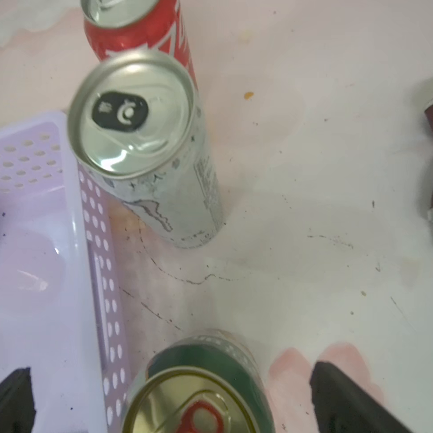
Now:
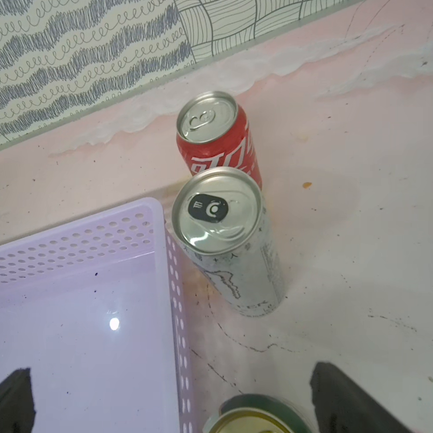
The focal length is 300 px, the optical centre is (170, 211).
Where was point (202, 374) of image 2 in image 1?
[135, 314]
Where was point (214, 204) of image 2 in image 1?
[129, 105]
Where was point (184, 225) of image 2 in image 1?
[87, 138]
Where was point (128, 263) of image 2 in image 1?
[43, 199]
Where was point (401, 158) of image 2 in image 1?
[348, 62]
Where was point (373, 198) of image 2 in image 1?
[317, 108]
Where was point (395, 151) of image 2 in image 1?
[343, 53]
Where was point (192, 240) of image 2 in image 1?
[100, 161]
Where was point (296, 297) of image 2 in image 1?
[236, 223]
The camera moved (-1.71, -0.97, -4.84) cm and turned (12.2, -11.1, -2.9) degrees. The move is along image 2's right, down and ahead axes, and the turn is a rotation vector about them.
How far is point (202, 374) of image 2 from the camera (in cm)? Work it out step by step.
In image 1: (135, 314)
Lens distortion: small, but non-square pixels can throw off triangulation
Estimated depth ≈ 27.1 cm
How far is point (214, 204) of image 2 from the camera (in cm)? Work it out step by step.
In image 1: (129, 105)
Lens distortion: small, but non-square pixels can throw off triangulation
Estimated depth ≈ 17.6 cm
